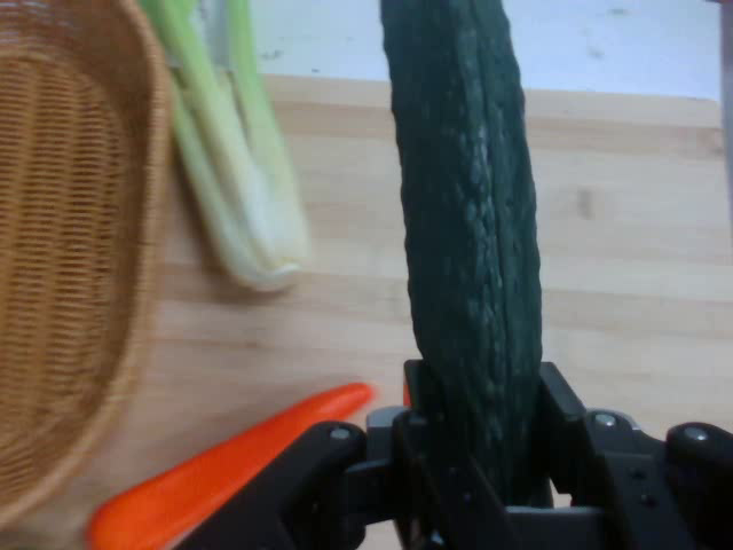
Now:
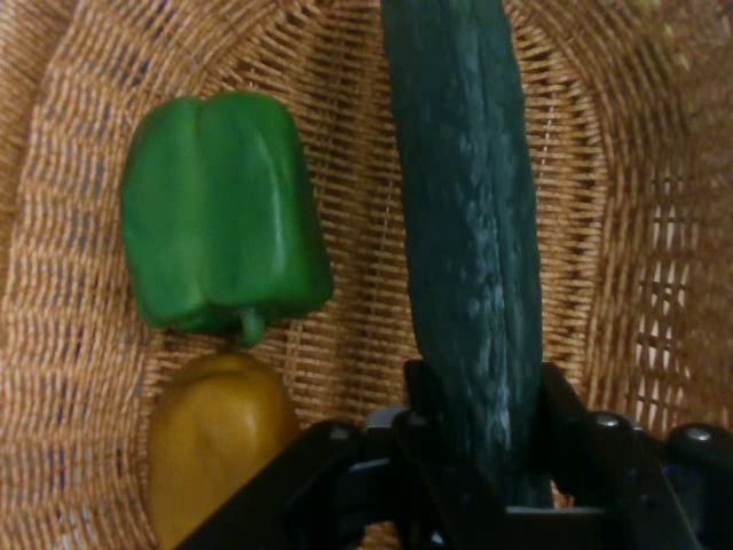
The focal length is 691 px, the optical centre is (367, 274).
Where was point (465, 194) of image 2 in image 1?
moved
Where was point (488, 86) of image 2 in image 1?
moved
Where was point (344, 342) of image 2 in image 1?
out of view
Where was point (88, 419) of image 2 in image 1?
out of view
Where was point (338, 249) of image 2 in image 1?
out of view
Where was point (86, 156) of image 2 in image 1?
out of view
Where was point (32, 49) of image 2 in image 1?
out of view
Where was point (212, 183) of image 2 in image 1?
out of view
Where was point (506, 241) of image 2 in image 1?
moved
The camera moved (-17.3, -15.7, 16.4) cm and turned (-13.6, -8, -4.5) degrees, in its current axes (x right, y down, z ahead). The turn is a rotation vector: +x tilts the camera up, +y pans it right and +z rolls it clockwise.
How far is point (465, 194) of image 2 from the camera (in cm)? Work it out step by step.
In image 1: it moved, so can't triangulate
Depth by eye ≈ 15.1 cm
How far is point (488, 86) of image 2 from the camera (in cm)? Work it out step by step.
In image 1: it moved, so can't triangulate
Depth by eye ≈ 15.2 cm
